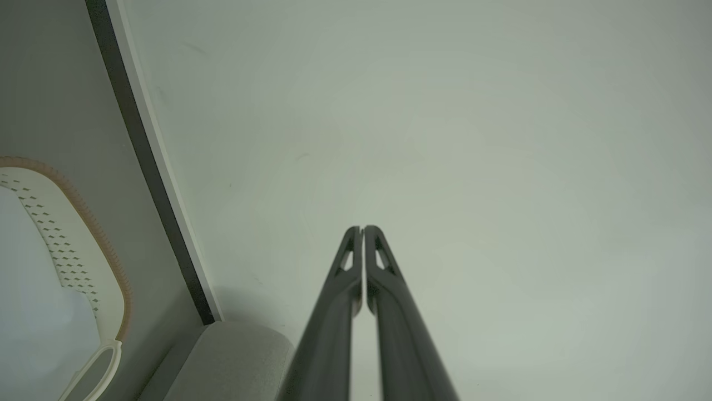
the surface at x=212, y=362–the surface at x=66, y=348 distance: 0.305 metres
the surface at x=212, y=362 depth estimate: 0.612 metres
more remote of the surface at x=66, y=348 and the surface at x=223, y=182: The surface at x=223, y=182
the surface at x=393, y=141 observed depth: 0.576 metres
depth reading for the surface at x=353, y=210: 0.659 metres
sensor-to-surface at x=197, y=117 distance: 0.557 metres
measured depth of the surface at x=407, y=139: 0.574 metres
